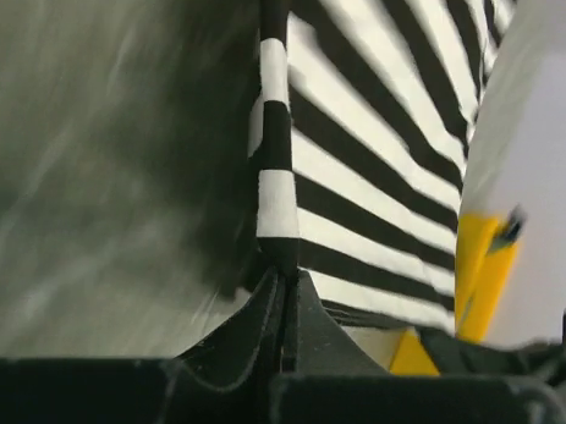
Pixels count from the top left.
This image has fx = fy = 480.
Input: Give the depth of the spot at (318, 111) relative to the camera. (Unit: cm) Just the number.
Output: 26.4
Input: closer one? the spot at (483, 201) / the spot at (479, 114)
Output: spot at (479, 114)
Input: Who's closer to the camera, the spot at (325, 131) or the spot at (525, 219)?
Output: spot at (325, 131)
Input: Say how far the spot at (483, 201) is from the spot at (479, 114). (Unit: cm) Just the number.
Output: 20.6
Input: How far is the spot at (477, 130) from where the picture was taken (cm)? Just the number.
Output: 63.7
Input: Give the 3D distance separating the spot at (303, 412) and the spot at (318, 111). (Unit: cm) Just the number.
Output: 24.3
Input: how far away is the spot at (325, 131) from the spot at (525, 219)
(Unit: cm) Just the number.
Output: 63.5
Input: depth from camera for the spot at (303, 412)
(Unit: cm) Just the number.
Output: 3.2
